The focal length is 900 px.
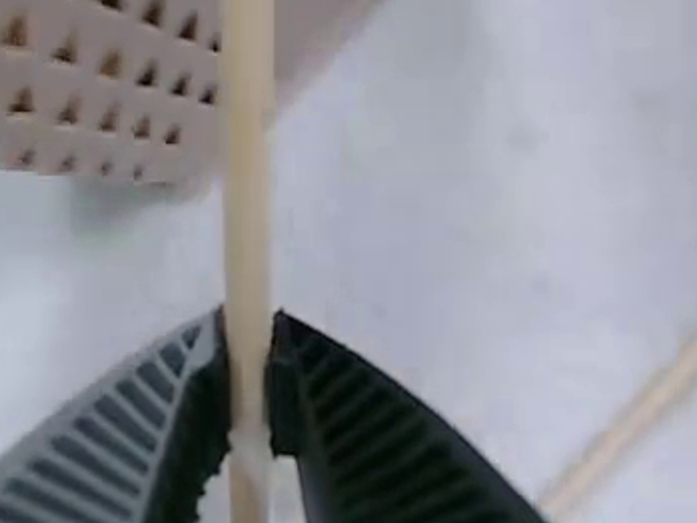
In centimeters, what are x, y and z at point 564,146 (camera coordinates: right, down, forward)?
(5.6, -3.0, 23.7)

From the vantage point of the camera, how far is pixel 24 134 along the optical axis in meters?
0.205

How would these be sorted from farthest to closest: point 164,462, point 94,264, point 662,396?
point 94,264
point 662,396
point 164,462

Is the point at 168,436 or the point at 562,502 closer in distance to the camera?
the point at 168,436

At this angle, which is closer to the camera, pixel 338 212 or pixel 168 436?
pixel 168 436

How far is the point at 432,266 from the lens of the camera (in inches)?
9.90

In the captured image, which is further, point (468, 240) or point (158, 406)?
point (468, 240)

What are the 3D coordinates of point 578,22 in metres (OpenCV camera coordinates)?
(0.060, -0.062, 0.234)

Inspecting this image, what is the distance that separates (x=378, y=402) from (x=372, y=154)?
0.495 feet

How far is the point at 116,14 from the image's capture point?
0.190m

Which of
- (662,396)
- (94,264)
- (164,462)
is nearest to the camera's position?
(164,462)

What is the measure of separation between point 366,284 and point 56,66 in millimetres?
109

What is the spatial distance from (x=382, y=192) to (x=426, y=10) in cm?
5.2

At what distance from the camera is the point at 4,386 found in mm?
318

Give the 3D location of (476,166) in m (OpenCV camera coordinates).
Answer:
(0.035, -0.026, 0.245)

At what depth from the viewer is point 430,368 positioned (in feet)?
0.832

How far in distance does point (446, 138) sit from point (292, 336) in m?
0.133

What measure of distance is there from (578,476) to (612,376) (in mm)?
27

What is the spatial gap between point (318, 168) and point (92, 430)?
0.166 metres

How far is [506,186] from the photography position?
0.797 feet

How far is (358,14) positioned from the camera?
255mm

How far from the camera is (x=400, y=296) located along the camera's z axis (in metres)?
0.256

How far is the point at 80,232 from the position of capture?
0.306 meters
